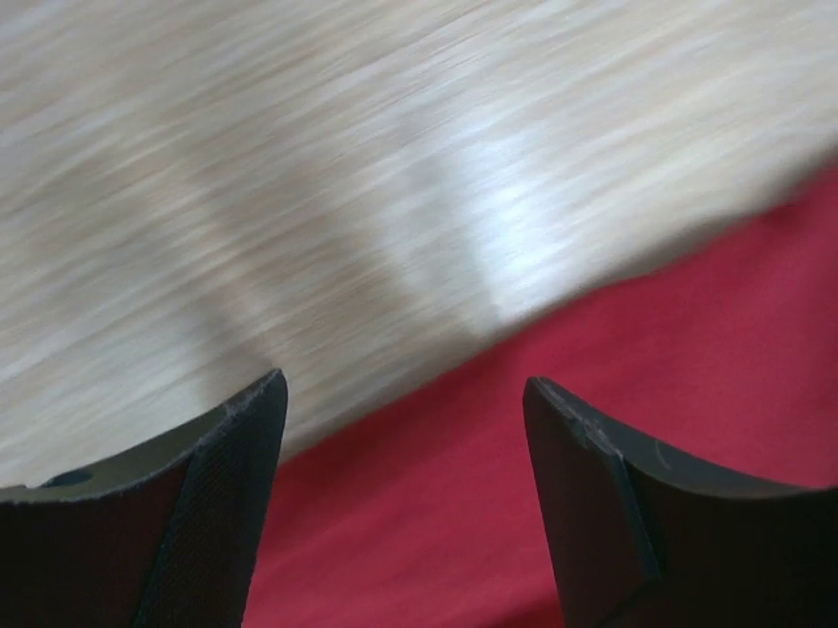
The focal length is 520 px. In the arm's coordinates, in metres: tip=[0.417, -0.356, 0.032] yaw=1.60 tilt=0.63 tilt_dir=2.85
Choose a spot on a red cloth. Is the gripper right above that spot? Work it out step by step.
Red cloth: at (406, 522)
Going straight down, the gripper lands at: (400, 366)
Offset right in the image ≈ 0.001 m
Offset up in the image ≈ -0.057 m
Image right, in the arm's axes = (cos(yaw), sin(yaw)) = (cos(1.60), sin(1.60)) = (-0.029, 1.000)
Image up, in the arm's axes = (-sin(yaw), cos(yaw)) = (-1.000, -0.029)
Move = offset right · image right + offset up · image up = 0.001 · (-0.029, 1.000) + (-0.057) · (-1.000, -0.029) = (0.057, 0.003) m
Goal = tip + move = (0.417, -0.356) + (0.057, 0.003) = (0.474, -0.353) m
Length of the move = √(0.057² + 0.003²) = 0.057 m
Lined up (within 0.02 m)? 0.057 ≥ 0.02, so no
